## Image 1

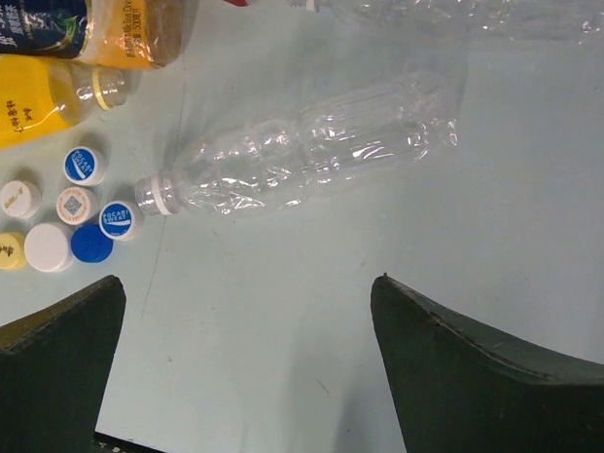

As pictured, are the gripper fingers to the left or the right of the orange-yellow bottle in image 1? Right
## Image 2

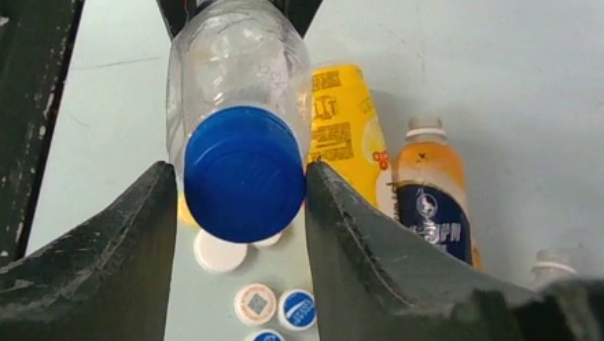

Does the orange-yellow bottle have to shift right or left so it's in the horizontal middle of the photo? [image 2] Left
